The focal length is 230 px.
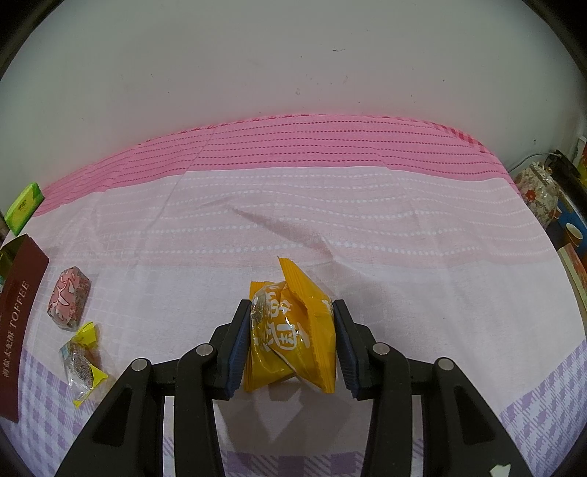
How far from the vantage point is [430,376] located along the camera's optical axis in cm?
6.0

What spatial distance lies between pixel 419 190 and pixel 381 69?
0.214 m

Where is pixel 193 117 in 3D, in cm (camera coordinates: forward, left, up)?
(30.1, 16.1, 21.9)

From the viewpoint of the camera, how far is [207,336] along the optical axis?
0.116 meters

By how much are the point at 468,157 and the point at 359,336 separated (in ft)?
1.102

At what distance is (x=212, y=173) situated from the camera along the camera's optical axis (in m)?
0.223

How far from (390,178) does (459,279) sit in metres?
0.122

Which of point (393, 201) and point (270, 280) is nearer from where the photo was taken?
point (270, 280)

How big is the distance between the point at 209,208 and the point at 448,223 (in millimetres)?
212

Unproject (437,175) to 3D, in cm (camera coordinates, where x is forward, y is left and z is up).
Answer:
(21.4, -17.0, 8.8)

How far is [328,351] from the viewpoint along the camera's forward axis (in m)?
0.083

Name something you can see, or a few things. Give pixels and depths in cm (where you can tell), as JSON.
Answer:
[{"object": "pink wrapped snack", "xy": [69, 297]}, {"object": "floral teapot", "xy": [539, 191]}, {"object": "orange snack packet", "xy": [293, 330], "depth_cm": 8.4}, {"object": "yellow candy", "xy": [83, 360]}]

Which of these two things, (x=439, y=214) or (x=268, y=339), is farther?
(x=439, y=214)

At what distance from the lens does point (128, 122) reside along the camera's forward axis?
286 mm

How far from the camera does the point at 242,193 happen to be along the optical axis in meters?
0.195

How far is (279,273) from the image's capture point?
142mm

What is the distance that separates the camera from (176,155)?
268 millimetres
